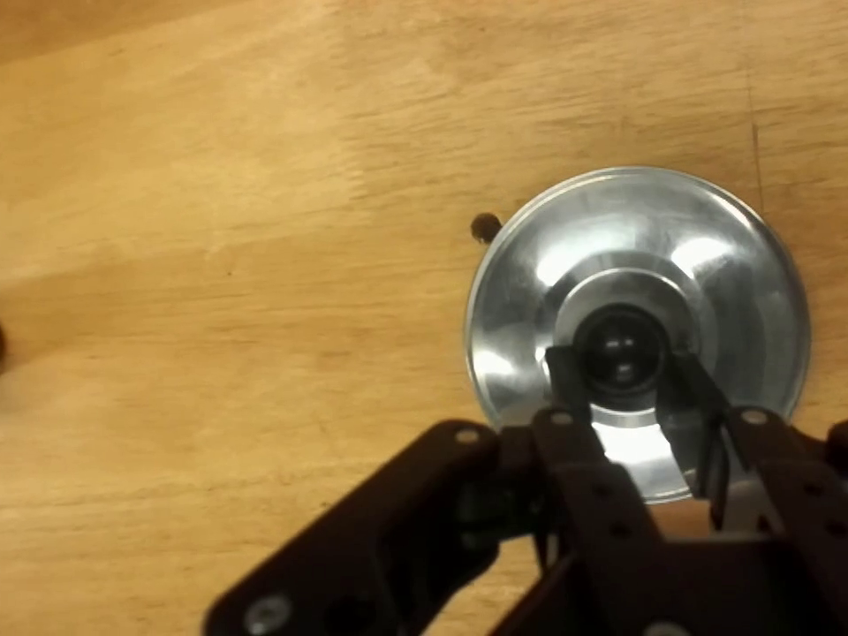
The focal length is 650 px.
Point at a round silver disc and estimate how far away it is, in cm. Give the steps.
Position in the image: (637, 237)
Edges: (469, 300), (803, 289)
Size in the image = sqrt((803 - 469)^2 + (300 - 289)^2) = 334 px
True size ≈ 8.9 cm
Depth = focal length * true size / size in the image = 650 * 8.9 / 334 = 17.3 cm
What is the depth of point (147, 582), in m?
0.241
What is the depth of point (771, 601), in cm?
8.4
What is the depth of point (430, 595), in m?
0.107
